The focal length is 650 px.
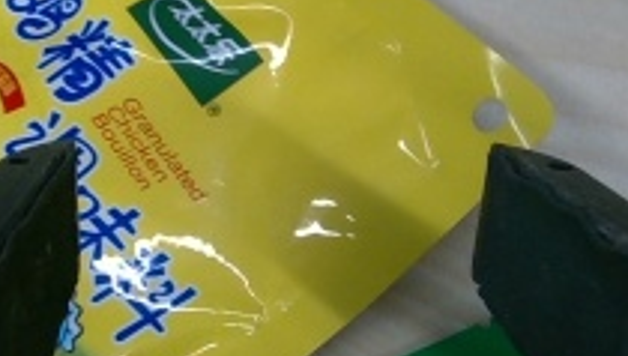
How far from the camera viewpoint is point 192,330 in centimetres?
14.0

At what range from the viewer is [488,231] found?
0.329ft

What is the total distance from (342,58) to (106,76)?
57 millimetres

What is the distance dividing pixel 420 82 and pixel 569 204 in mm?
68

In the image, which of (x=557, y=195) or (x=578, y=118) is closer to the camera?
(x=557, y=195)

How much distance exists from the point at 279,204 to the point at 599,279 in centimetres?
7.9

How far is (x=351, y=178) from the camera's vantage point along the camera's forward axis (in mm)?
145

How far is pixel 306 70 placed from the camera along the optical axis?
0.502 ft

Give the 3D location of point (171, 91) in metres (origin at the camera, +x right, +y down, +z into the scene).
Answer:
(-0.034, -0.021, 0.153)

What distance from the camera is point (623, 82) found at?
0.511 ft

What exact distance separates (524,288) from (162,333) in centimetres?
7.9

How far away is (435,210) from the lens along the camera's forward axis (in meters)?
0.14

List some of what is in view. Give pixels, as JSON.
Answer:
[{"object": "yellow film", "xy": [225, 121]}]

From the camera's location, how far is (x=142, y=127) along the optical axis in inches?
5.93

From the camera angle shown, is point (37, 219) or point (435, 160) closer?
point (37, 219)

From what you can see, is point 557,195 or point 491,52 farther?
point 491,52

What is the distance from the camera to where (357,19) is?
0.15 metres

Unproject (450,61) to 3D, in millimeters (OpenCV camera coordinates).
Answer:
(29, -26, 148)
